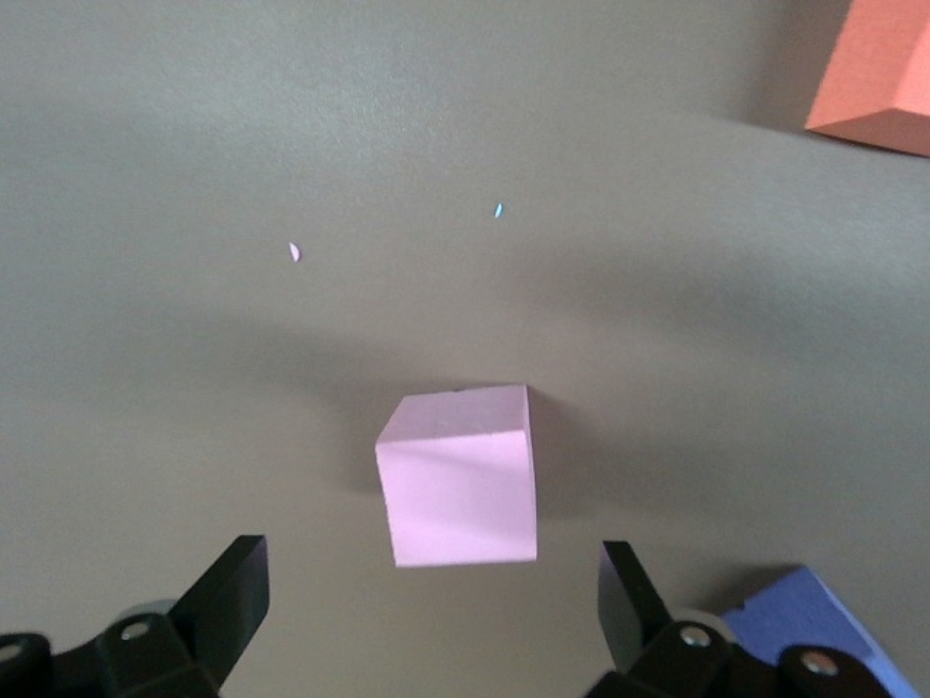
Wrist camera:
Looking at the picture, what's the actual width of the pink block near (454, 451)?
Approximately 2.5in.
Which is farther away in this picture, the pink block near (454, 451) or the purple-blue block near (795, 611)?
The purple-blue block.
